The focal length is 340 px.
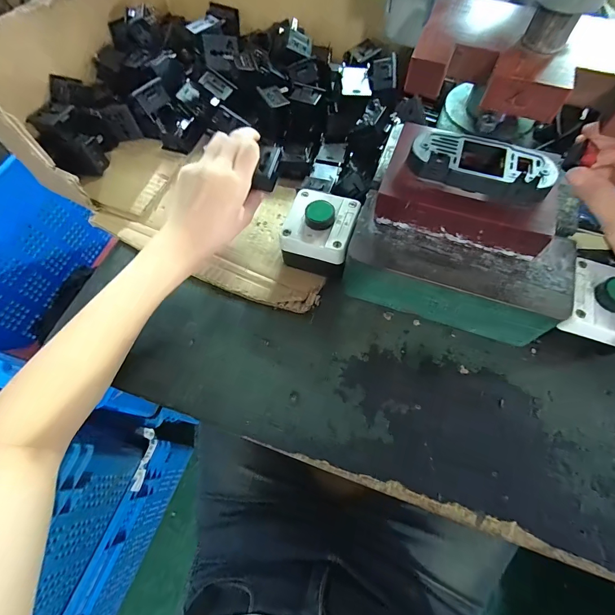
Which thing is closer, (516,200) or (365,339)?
(516,200)

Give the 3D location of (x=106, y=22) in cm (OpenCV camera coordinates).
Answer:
(-25.6, -36.3, 43.5)

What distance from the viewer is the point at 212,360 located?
0.34m

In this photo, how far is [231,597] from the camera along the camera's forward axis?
381 mm

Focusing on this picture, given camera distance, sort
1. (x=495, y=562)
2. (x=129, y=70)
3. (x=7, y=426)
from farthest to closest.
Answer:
(x=129, y=70)
(x=495, y=562)
(x=7, y=426)

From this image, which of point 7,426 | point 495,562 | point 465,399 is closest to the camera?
point 7,426

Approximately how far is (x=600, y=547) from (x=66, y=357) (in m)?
0.45

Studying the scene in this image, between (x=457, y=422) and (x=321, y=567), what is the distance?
0.23m

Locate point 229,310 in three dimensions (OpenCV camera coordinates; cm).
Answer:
(-8.2, 0.3, 35.9)

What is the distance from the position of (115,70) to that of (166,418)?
646 millimetres

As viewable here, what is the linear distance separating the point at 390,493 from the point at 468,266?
207mm

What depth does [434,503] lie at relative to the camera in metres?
0.28

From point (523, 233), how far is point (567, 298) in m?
0.07

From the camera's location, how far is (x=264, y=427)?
311mm

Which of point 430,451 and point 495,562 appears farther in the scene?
point 495,562

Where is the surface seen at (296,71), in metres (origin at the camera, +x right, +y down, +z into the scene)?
(-0.013, -0.287, 0.416)

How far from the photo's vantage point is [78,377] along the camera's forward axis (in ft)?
0.93

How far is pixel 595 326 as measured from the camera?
28.8 centimetres

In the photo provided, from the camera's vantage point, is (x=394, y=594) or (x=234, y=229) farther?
(x=394, y=594)

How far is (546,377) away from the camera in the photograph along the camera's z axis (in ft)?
1.06

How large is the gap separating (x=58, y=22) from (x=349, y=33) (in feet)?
1.12

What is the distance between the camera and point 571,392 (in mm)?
314

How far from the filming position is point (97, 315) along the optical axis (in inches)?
11.61
